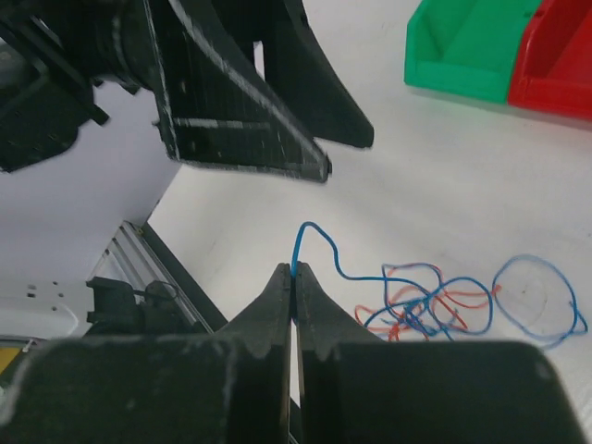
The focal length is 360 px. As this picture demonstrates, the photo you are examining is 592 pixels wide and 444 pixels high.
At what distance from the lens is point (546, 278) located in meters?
0.309

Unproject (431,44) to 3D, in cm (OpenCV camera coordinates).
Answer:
(15.6, -21.1, 41.5)

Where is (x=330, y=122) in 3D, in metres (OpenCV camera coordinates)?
(0.020, -0.062, 0.215)

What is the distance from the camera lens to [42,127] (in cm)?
23.1

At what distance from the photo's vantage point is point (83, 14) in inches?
8.50

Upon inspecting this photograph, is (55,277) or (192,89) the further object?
(55,277)

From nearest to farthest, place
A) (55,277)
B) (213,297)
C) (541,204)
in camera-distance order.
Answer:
(541,204) → (213,297) → (55,277)

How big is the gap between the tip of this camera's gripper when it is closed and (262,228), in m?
0.380

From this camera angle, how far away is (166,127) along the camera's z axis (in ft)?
0.598

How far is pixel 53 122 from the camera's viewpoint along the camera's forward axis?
232 millimetres

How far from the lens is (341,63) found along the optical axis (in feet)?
1.794

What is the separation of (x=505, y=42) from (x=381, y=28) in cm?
18.4

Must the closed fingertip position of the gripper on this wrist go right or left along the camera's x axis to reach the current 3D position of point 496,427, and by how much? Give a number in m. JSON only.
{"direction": "right", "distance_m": 0.017}

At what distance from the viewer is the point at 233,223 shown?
0.567 meters

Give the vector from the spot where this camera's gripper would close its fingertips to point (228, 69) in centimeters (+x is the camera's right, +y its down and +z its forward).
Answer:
(-3.0, -8.9, 1.4)

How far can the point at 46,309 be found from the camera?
1.323 ft

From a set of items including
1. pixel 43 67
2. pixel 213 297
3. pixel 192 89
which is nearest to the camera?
pixel 192 89

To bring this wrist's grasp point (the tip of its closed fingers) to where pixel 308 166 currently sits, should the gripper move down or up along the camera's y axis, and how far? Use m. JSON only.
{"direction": "up", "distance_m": 0.046}

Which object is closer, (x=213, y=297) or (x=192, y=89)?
(x=192, y=89)

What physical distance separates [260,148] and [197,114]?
0.126 ft

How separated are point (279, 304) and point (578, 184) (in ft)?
1.126

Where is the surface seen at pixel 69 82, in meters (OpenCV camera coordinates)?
(-0.142, -0.090, 0.223)

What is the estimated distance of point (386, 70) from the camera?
49.0 cm

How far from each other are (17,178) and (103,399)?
0.751 metres

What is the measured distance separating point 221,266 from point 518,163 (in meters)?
0.406

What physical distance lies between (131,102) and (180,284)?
358 millimetres

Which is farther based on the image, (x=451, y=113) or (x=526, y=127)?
(x=451, y=113)
